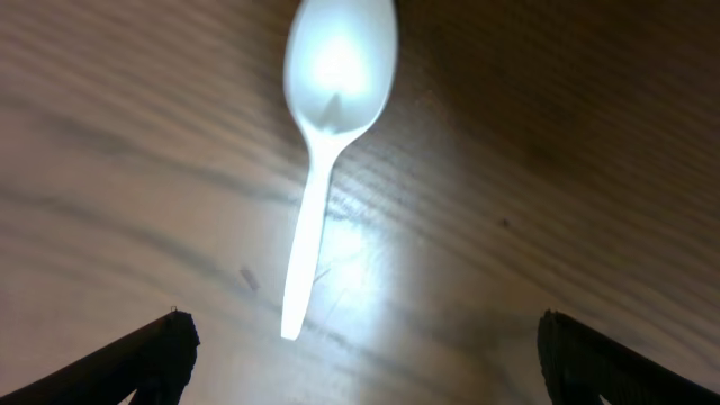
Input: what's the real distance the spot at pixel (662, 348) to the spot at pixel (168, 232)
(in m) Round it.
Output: About 0.25 m apart.
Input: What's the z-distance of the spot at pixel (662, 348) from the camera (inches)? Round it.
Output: It's roughly 7 in from the lens.
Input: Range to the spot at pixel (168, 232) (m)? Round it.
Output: 0.17 m.
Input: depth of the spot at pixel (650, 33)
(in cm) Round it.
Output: Maybe 13 cm.
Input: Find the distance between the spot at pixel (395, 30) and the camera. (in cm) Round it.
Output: Maybe 13 cm.
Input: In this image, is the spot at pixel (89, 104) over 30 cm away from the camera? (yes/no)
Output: no
